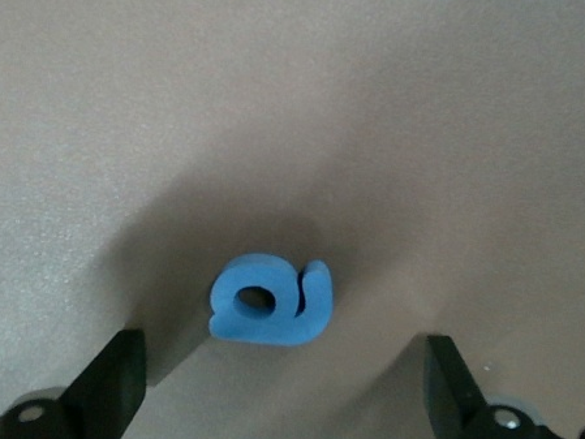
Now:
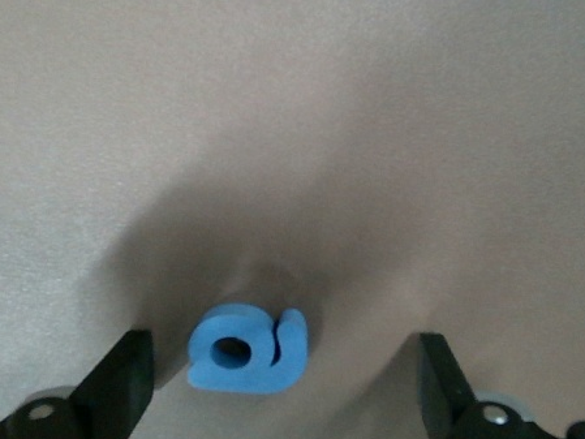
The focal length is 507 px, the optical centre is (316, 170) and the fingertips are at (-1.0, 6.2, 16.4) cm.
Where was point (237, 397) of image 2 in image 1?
[258, 350]
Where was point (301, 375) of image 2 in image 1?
[324, 330]
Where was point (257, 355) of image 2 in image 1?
[282, 305]
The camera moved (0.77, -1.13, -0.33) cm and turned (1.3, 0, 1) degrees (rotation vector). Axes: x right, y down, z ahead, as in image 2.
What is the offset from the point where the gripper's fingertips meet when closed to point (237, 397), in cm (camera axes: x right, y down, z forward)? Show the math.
Match in image 1: (258, 350)
Lens distortion: small
Without the rotation = (258, 350) rotated by (-1.3, 0, -1) degrees = (261, 364)
Disparity in y = 364 - 397 = -33 px
Pixels from centre = 364 - 170 = 194 px
Depth = (focal length × move down - pixels from centre × move ahead) / disparity = (507 × (-1.13) - 194 × (-0.33)) / (-33) = (-572.91 - (-64.02)) / (-33) = -508.89 / (-33) = 15.4 cm
Right of the camera = (x - centre x) × depth / focal length = (237 - 316) × 15.4 / 507 = -2.4 cm
Down from the camera = (y - centre y) × depth / focal length = (397 - 170) × 15.4 / 507 = 6.9 cm
Offset = (right, down, depth) - fingertips = (-2.4, 6.9, 15.4) - (-1.0, 6.2, 16.4) = (-1.4, 0.7, -1.0) cm
Is that point where the fingertips would close? yes
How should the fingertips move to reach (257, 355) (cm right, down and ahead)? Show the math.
Match in image 1: (282, 305)
Lens distortion: small
Without the rotation = (282, 305) rotated by (-1.3, 0, -1) degrees = (284, 318)
Disparity in y = 318 - 355 = -37 px
Pixels from centre = 318 - 170 = 148 px
Depth = (focal length × move down - pixels from centre × move ahead) / disparity = (507 × (-1.13) - 148 × (-0.33)) / (-37) = (-572.91 - (-48.84)) / (-37) = -524.07 / (-37) = 14.2 cm
Right of the camera = (x - centre x) × depth / focal length = (257 - 316) × 14.2 / 507 = -1.7 cm
Down from the camera = (y - centre y) × depth / focal length = (355 - 170) × 14.2 / 507 = 5.2 cm
Offset = (right, down, depth) - fingertips = (-1.7, 5.2, 14.2) - (-1.0, 6.2, 16.4) = (-0.7, -1.0, -2.2) cm
Is that point where the fingertips would close? maybe
